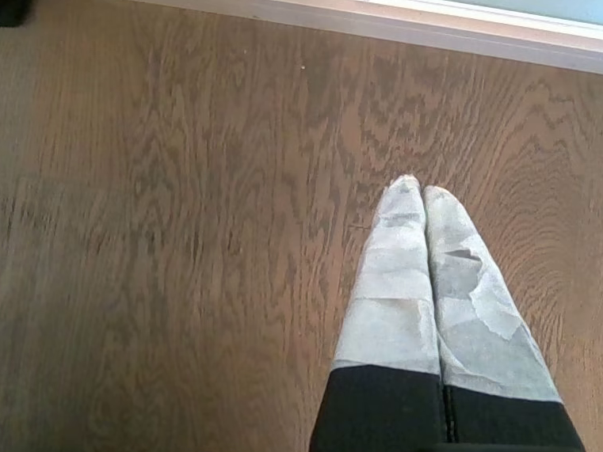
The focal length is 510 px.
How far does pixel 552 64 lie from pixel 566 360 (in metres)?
0.358

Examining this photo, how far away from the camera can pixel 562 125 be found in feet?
1.897

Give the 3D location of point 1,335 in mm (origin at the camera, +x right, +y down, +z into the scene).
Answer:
(-350, 130, 658)

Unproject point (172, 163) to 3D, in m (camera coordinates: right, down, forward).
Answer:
(-0.150, -0.075, 0.637)

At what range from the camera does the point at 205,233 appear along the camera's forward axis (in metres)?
0.630

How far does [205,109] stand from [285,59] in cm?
11.3

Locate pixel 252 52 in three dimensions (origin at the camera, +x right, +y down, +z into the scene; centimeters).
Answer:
(-5.6, -20.8, 62.8)

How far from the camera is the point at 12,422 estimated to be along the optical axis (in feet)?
2.146

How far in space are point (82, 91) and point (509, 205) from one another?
530 millimetres

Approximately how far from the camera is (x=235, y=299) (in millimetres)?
623

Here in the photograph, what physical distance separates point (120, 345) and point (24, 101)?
314mm

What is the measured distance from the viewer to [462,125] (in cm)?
59.3

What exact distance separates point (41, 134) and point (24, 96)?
0.050 m

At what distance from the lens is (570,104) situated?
0.577 meters

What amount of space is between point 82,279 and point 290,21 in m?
0.394

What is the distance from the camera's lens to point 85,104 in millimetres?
652

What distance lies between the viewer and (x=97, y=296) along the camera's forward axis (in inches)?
25.37

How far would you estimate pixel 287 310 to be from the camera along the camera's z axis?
615mm
